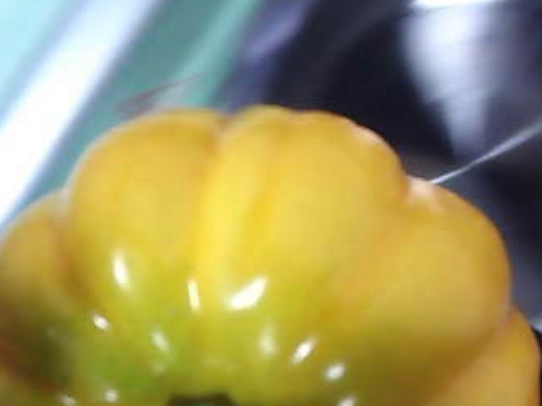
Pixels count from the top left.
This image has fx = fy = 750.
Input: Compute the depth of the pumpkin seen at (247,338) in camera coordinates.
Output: approximately 79 mm
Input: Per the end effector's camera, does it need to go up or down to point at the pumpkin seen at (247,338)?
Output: up
